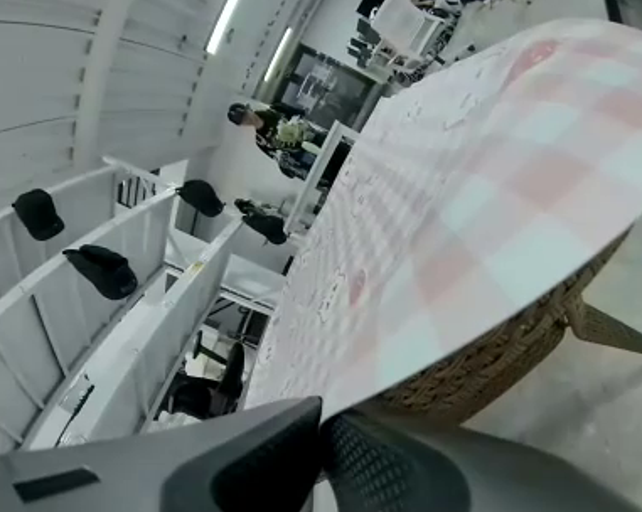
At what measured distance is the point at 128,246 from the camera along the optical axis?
1.072m

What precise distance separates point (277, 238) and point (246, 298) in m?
0.617

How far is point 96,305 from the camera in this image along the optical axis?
95.2 centimetres

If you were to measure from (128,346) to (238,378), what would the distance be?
0.978 meters

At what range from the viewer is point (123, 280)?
2.231 ft

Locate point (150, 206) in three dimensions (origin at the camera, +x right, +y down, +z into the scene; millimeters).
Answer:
(-833, -255, 1119)

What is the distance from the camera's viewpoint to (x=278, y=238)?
4.557 feet

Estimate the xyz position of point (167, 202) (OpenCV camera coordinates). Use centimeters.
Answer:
(-84.3, -30.2, 128.3)

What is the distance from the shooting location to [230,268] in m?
1.698

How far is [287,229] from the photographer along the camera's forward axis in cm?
143.5

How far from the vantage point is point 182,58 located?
2.535m

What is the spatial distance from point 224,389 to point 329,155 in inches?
57.35

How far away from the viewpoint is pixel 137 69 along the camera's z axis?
2003mm

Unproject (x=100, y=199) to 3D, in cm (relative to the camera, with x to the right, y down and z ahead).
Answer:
(-131.8, -36.0, 124.8)

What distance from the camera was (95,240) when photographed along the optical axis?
78.6cm
